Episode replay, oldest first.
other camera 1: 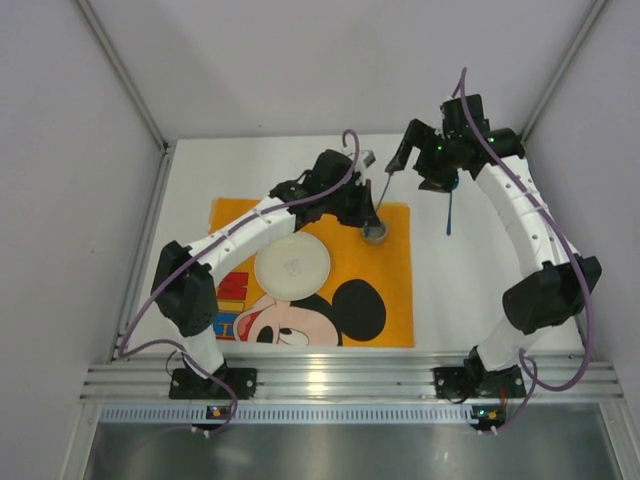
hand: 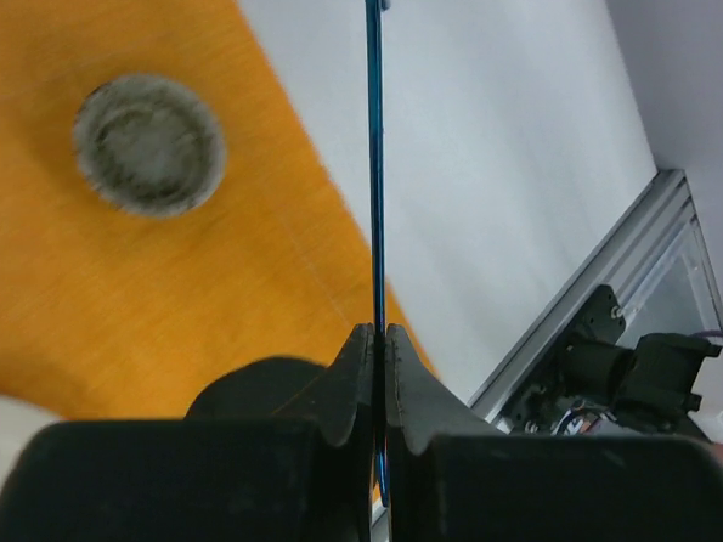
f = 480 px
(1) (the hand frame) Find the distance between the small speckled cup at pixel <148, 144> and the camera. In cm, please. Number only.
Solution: 27.0
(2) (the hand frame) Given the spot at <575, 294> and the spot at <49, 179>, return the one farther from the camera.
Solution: spot at <575, 294>
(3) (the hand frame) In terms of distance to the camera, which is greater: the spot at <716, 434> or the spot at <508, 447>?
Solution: spot at <716, 434>
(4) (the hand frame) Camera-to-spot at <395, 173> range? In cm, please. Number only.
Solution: 36.7
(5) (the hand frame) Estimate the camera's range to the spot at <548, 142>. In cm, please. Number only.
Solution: 46.0
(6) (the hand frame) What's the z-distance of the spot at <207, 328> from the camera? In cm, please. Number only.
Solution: 29.9
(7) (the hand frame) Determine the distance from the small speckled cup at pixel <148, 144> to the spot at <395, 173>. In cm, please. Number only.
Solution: 17.6
